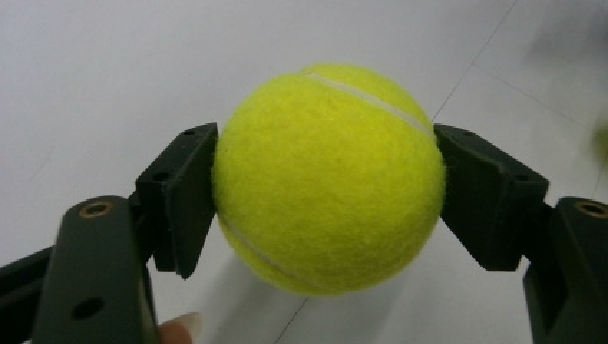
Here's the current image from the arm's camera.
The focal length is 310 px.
depth to the yellow-green tennis ball - 3.0 inches
width across the yellow-green tennis ball - 2.6 inches
